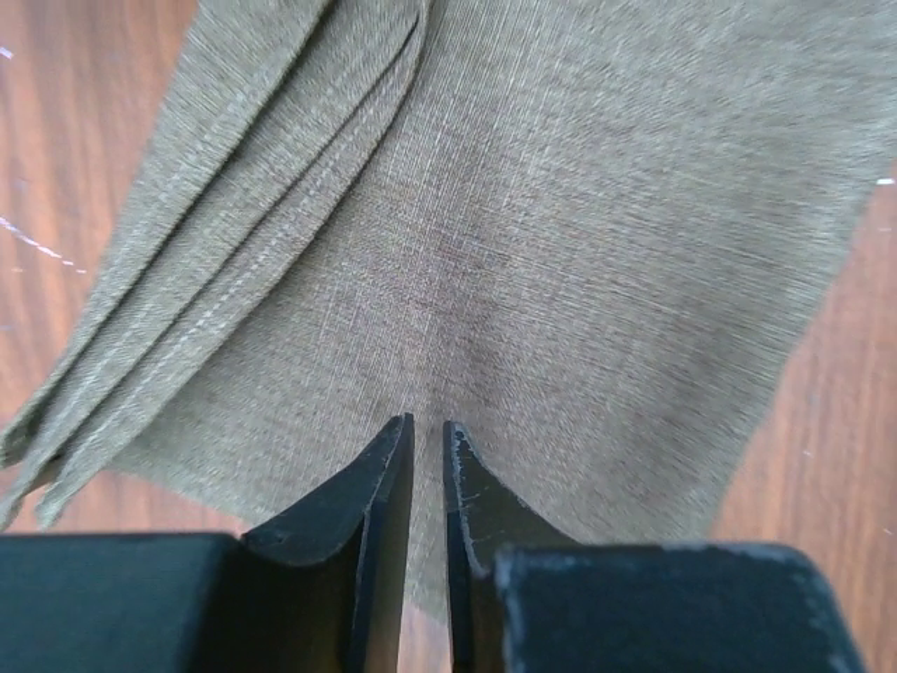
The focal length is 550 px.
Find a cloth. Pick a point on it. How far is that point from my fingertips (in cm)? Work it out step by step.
Where the fingertips would meet: at (427, 431), depth ≈ 14.8 cm
Cloth: at (552, 225), depth ≈ 15.6 cm
Forward = object depth - fingertip depth = 15.6 - 14.8 = 0.8 cm
Right of the fingertips ≈ 3.5 cm
Down from the fingertips ≈ -5.7 cm
Distance = sqrt(forward^2 + right^2 + down^2) = sqrt(0.8^2 + 3.5^2 + (-5.7)^2) = 6.7 cm
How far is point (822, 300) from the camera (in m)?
0.15
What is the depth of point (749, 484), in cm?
16.9
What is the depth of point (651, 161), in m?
0.15
